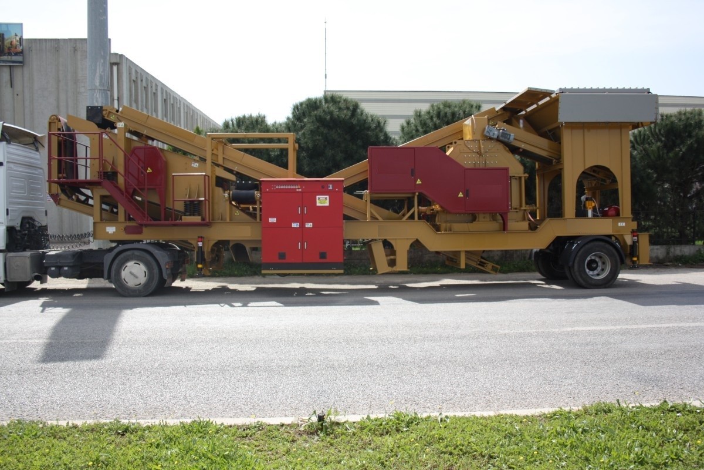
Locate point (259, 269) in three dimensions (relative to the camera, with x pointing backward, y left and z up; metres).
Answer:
(-15.70, 2.63, -0.99)

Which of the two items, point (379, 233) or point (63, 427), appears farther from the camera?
point (379, 233)

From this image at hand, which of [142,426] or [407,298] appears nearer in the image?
[142,426]

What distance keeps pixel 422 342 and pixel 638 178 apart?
13.8 m

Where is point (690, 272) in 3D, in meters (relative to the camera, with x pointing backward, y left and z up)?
(-15.63, -9.60, -1.06)

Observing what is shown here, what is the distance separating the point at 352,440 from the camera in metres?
3.90

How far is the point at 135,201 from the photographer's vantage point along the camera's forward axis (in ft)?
39.8

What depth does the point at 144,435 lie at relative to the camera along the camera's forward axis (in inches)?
155

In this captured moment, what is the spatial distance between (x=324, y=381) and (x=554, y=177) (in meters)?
10.7

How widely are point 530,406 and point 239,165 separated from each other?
937 centimetres

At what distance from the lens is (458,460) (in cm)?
358

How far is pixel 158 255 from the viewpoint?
37.2 feet

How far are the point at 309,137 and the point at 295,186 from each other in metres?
6.18

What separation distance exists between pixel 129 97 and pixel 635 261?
882 inches

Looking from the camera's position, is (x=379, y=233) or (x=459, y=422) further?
(x=379, y=233)

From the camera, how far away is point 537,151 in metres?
13.1

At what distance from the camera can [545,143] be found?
13102mm

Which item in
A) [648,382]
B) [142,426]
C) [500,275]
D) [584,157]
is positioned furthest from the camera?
[500,275]

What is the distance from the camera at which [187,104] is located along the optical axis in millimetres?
38125

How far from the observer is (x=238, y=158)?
12602mm

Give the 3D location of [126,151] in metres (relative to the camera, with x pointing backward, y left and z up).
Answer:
(-12.01, 4.91, 1.81)

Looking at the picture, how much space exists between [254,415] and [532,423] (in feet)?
7.23

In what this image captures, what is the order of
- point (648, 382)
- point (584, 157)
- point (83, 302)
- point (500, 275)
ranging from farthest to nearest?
point (500, 275)
point (584, 157)
point (83, 302)
point (648, 382)
